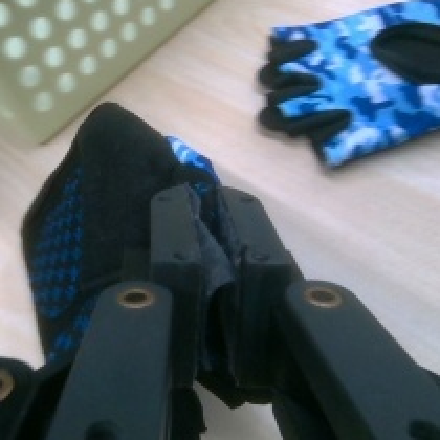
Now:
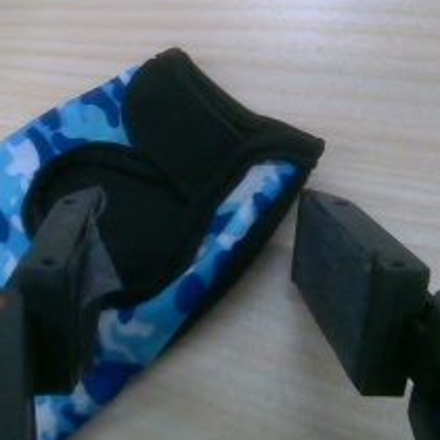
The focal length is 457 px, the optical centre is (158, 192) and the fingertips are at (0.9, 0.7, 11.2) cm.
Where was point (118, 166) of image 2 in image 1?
[439, 39]
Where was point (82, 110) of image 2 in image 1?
[421, 6]
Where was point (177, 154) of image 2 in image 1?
out of view
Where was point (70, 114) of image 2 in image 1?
[411, 6]
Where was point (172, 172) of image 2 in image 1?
out of view
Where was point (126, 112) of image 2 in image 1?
out of view
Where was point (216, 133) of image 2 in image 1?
out of view
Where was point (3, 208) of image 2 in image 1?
[353, 44]
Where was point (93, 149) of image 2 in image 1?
[421, 27]
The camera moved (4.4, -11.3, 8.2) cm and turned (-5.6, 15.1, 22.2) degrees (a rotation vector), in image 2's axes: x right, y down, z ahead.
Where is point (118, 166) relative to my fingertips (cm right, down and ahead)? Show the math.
Same point in image 1: (439, 39)
Lens distortion: small
Without the rotation = (439, 39) rotated by (5.6, -15.1, -22.2) degrees = (225, -63)
Shift in y = -63 - 166 = -229 px
Pixels from centre = -63 - 192 = -255 px
Depth = (focal length · move down - pixels from centre · move ahead) / shift = (457 · (-11.3) - (-255) · 8.2) / (-229) = (-5164.1 - (-2091)) / (-229) = -3073.1 / (-229) = 13.4 cm
Right of the camera = (x - centre x) · depth / focal length = (118 - 158) · 13.4 / 457 = -1.2 cm
Down from the camera = (y - centre y) · depth / focal length = (166 - 192) · 13.4 / 457 = -0.8 cm
From the fingertips = (right, down, depth) - fingertips = (-1.2, -0.8, 13.4) - (0.9, 0.7, 11.2) = (-2.1, -1.5, 2.2) cm
Between the fingers? no
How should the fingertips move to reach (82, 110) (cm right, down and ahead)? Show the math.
Same point in image 1: (421, 6)
Lens distortion: small
Without the rotation = (421, 6) rotated by (5.6, -15.1, -22.2) degrees = (200, -90)
Shift in y = -90 - 110 = -200 px
Pixels from centre = -90 - 192 = -282 px
Depth = (focal length · move down - pixels from centre · move ahead) / shift = (457 · (-11.3) - (-282) · 8.2) / (-200) = (-5164.1 - (-2312.4)) / (-200) = -2851.7 / (-200) = 14.3 cm
Right of the camera = (x - centre x) · depth / focal length = (82 - 158) · 14.3 / 457 = -2.4 cm
Down from the camera = (y - centre y) · depth / focal length = (110 - 192) · 14.3 / 457 = -2.6 cm
From the fingertips = (right, down, depth) - fingertips = (-2.4, -2.6, 14.3) - (0.9, 0.7, 11.2) = (-3.3, -3.3, 3.1) cm
Between the fingers? no
